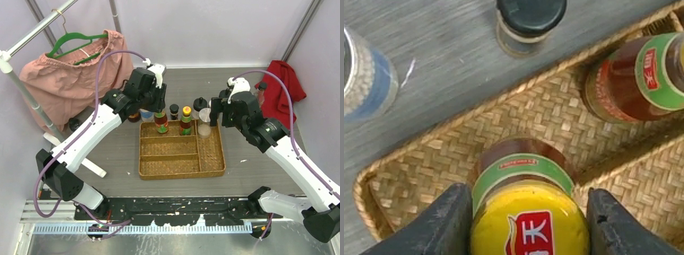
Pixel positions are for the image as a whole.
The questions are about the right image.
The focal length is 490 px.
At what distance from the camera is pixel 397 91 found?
0.384 meters

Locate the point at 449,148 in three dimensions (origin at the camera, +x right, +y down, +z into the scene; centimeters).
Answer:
(-5.0, 1.6, 38.6)

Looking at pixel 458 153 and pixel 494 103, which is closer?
pixel 494 103

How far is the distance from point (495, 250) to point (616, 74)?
0.191 m

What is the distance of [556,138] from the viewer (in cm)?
39.2

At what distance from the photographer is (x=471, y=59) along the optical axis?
15.31 inches

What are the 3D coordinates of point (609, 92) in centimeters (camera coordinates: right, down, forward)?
(6.1, -2.2, 31.0)

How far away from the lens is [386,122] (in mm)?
385

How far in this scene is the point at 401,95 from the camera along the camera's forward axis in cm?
38.6

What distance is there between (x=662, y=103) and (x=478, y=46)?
0.178m

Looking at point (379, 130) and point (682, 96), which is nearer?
point (682, 96)

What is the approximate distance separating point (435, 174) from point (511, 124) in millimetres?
71

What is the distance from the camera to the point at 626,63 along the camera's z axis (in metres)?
0.279

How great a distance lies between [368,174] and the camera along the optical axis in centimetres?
32.6

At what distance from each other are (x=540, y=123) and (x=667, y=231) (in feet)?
0.455

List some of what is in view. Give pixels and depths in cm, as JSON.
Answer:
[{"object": "yellow-capped dark sauce bottle", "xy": [528, 244], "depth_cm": 12.5}, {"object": "tan woven divided tray", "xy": [407, 189], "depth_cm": 38.4}]

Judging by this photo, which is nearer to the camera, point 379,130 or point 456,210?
point 456,210

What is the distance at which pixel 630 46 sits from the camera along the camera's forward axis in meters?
0.290
